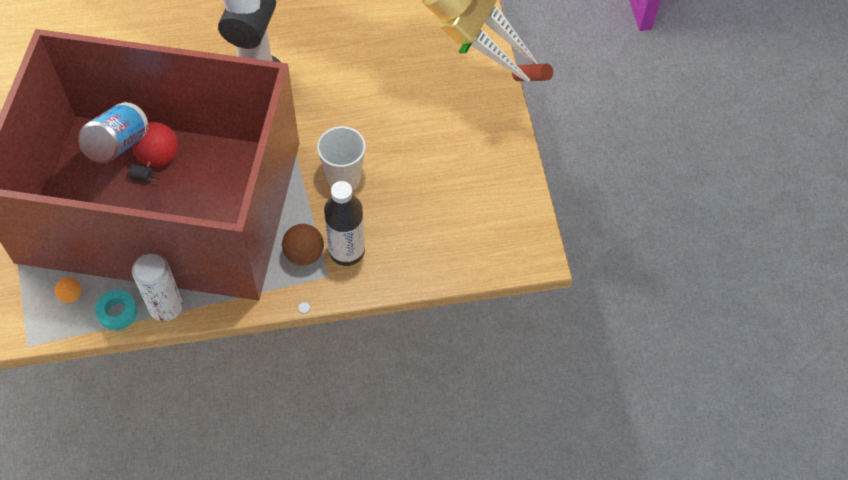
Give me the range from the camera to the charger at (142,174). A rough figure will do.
roughly 6 ft
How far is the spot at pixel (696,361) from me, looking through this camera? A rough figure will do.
roughly 8 ft
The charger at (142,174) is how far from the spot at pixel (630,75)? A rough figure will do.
roughly 5 ft
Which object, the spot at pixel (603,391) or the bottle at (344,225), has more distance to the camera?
the spot at pixel (603,391)
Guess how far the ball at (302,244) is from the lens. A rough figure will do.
roughly 6 ft
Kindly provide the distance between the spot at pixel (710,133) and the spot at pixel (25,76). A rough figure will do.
roughly 5 ft
